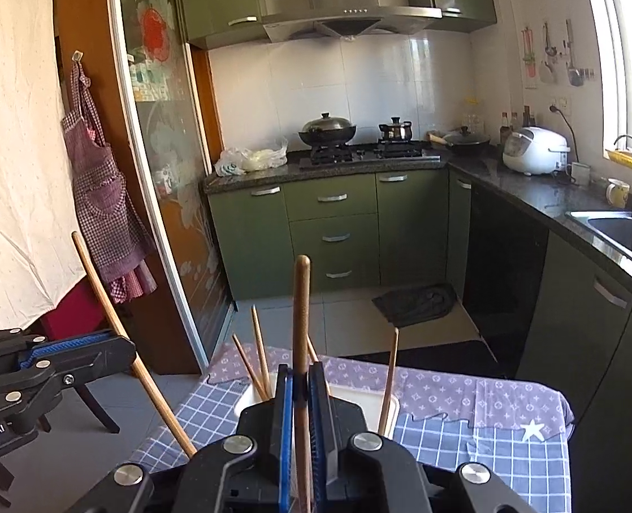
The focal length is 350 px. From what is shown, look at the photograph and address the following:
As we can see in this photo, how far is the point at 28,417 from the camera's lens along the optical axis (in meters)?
0.086

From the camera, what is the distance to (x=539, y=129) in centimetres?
129.8

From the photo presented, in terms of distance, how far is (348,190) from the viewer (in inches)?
69.50

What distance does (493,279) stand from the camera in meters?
1.359

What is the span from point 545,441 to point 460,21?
84.32 inches

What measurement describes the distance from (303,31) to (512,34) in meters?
1.215

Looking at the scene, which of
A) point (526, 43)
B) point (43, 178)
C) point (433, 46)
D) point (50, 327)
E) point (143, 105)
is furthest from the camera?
point (433, 46)

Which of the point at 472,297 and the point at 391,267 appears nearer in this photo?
the point at 472,297

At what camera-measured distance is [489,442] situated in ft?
1.225

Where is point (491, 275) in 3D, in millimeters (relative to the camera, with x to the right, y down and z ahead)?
(765, 69, 1378)

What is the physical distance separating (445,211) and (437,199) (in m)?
0.089

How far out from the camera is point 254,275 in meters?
1.977

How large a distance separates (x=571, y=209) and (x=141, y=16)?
1.816 meters

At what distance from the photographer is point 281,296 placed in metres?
2.043

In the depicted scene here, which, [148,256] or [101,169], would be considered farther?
[148,256]

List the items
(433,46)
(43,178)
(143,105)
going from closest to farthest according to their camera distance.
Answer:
(43,178), (143,105), (433,46)

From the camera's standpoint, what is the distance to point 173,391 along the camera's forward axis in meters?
1.475

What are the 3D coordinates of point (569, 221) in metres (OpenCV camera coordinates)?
(0.752, -0.126, 0.830)

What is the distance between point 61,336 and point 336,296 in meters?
1.490

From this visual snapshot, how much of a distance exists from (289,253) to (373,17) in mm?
1400

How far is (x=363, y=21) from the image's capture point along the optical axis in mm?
1591

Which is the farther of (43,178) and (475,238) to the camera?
(475,238)

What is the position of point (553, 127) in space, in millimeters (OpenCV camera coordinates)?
(1217, -691, 1396)
